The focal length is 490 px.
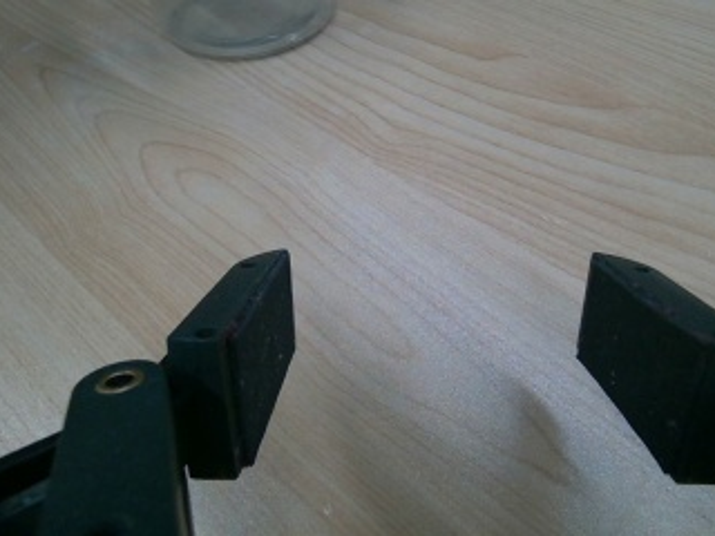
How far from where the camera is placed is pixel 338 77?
19.4 cm

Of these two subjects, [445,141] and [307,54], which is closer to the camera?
[445,141]

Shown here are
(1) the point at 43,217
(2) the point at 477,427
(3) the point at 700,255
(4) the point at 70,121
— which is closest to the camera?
(2) the point at 477,427

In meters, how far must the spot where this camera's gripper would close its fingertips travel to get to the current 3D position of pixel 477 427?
0.033

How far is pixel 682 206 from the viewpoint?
143 mm

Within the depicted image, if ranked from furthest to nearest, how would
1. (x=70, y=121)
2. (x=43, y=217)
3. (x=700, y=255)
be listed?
1. (x=70, y=121)
2. (x=43, y=217)
3. (x=700, y=255)

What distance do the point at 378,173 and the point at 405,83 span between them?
0.162 ft

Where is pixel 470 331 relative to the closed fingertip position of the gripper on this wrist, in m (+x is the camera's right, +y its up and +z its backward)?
(0.012, -0.010, -0.015)

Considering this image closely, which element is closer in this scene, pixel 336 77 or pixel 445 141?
pixel 445 141

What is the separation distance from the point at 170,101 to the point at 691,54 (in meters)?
0.208

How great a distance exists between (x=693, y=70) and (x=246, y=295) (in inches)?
7.79

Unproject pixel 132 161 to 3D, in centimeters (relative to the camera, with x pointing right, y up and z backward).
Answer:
(-7.7, 3.7, -17.5)

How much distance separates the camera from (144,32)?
22.4 centimetres

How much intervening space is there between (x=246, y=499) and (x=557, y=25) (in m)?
0.214

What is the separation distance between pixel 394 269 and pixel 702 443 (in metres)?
0.087

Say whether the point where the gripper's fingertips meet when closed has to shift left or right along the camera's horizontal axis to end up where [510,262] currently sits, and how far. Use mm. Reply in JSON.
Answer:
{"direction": "right", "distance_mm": 26}

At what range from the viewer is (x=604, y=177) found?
152 mm

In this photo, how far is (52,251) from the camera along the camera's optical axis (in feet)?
0.509

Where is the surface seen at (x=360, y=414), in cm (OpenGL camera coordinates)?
(0.1, -3.5, -11.7)

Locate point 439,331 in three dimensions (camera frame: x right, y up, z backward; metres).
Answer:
(0.022, -0.017, -0.127)

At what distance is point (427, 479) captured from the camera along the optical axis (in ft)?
0.350

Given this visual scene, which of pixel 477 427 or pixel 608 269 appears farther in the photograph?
pixel 477 427

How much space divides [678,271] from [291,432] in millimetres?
113

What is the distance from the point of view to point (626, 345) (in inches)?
3.14

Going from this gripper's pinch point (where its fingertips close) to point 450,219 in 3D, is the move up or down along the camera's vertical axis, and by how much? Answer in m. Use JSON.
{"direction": "up", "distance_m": 0.021}

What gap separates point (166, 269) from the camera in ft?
0.483

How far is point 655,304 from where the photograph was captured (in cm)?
7.3
